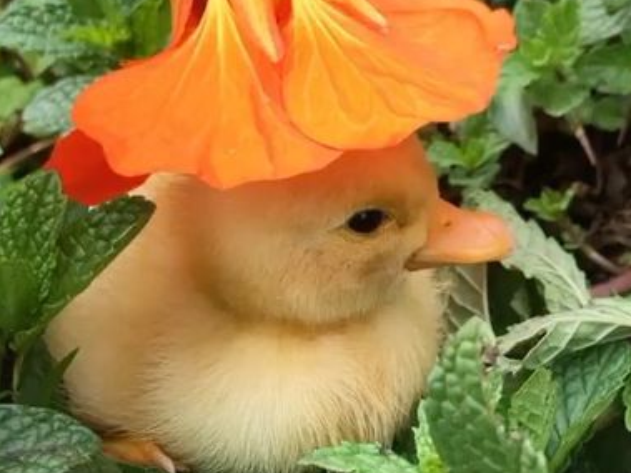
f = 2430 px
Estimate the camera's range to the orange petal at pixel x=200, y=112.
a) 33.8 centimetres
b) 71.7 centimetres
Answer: a)
